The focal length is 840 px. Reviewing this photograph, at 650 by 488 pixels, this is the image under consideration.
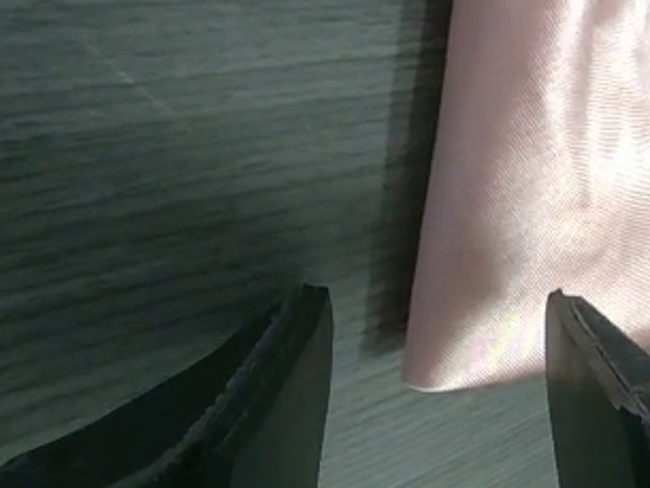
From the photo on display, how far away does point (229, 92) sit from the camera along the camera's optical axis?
13.6cm

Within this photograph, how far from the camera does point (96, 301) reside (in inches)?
5.29

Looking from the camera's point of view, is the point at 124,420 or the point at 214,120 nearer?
the point at 124,420

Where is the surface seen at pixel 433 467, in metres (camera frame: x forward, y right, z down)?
(0.188, 0.025, 0.050)

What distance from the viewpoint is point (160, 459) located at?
0.08m

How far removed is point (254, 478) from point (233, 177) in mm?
59

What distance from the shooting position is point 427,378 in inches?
6.53

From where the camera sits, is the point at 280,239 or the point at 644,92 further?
the point at 644,92

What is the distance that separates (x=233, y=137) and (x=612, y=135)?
82mm

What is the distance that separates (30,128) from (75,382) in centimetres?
4.0

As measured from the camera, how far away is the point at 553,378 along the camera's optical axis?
0.13 metres

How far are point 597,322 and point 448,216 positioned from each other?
0.151 ft

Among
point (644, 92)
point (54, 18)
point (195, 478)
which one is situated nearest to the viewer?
point (195, 478)

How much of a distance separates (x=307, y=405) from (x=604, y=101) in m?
0.09

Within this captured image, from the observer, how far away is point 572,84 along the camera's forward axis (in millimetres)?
159

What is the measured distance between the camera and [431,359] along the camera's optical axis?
0.16 meters

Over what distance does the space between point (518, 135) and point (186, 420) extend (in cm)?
9.2

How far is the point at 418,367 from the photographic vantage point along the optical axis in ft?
0.54

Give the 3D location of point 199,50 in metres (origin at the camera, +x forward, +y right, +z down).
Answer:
(0.131, -0.019, -0.030)

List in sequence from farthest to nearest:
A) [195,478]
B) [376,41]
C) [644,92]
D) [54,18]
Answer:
1. [644,92]
2. [376,41]
3. [54,18]
4. [195,478]

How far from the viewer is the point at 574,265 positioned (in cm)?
17.4

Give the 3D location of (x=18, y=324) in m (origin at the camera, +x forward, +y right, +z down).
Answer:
(0.129, -0.044, 0.012)

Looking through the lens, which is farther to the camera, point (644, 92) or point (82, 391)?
point (644, 92)
